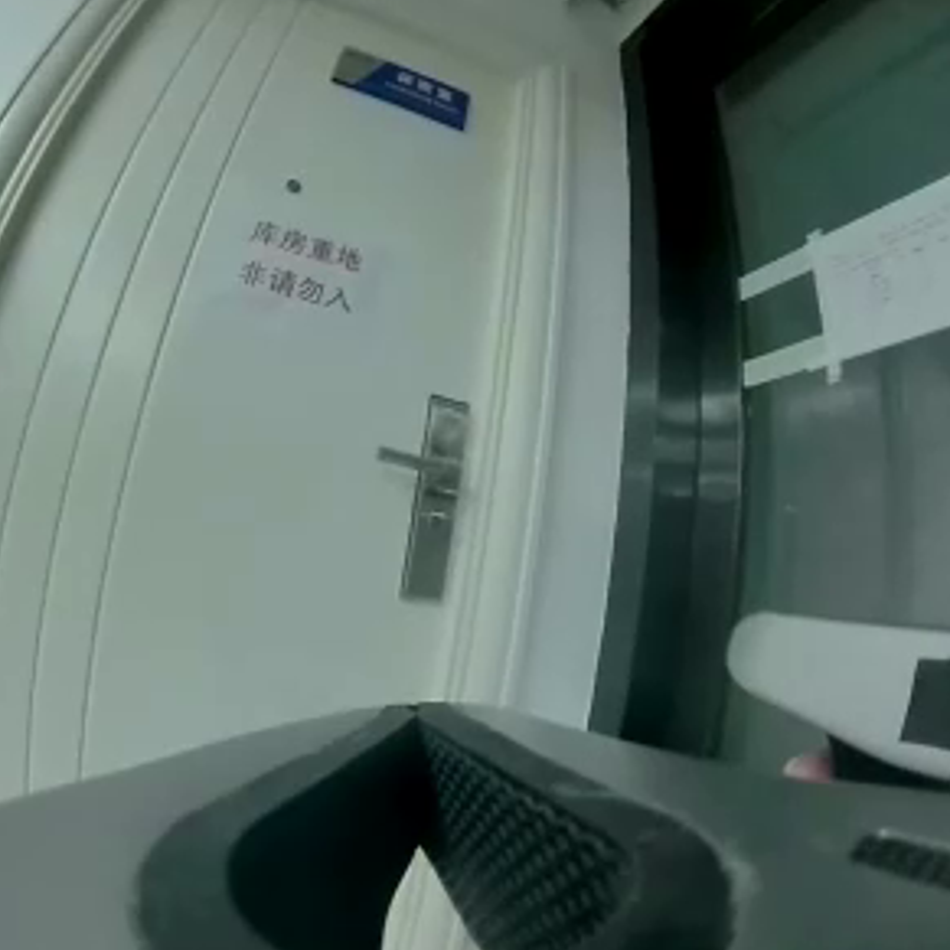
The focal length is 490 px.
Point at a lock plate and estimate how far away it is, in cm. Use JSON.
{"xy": [429, 501], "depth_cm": 80.2}
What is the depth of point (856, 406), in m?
0.60
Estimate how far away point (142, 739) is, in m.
0.62
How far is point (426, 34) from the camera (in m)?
0.91
